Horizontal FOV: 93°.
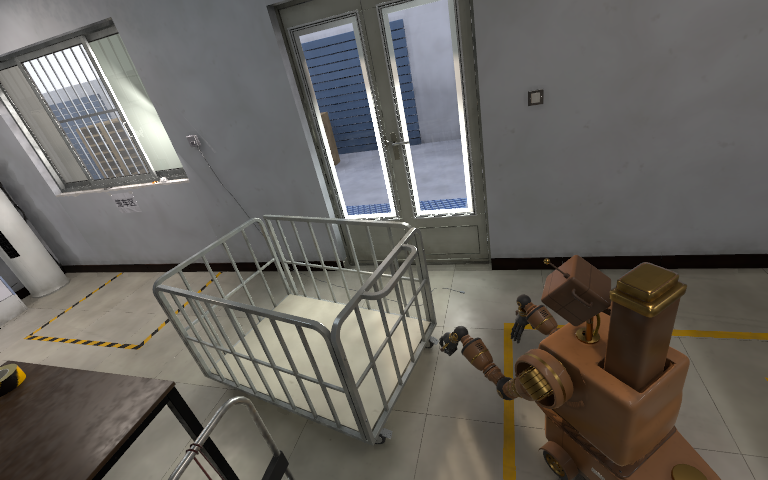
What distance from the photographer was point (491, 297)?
257.8 cm

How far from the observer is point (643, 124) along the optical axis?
209.5cm

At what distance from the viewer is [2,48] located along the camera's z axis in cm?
305.7

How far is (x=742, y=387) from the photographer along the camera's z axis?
1.692m

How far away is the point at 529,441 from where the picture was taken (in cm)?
167.2

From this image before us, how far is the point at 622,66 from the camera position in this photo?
1984mm

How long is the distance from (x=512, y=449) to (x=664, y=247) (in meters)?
1.739

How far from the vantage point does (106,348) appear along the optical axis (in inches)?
116.94

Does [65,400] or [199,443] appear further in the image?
[65,400]

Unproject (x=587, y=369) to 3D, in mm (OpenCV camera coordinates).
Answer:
(693, 441, 1242)

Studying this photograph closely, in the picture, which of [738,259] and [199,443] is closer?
[199,443]

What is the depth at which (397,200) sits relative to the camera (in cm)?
289.3

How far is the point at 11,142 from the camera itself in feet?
11.874

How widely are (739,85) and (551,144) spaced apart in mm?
910

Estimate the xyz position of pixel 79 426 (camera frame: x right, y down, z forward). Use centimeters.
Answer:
(-108.4, 66.4, 129.8)

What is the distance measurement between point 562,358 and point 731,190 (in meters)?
1.786

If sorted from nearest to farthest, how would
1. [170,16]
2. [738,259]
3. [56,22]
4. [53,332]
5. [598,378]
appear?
[598,378] < [738,259] < [170,16] < [56,22] < [53,332]

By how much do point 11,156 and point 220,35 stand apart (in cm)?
300.5

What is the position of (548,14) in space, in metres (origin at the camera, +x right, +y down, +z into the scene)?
(0.882, -1.210, 1.956)

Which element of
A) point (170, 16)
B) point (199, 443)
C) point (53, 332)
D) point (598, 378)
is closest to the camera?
point (199, 443)

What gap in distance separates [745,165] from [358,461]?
2646 mm

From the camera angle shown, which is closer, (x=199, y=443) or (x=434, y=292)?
(x=199, y=443)

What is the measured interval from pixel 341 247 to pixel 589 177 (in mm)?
1966
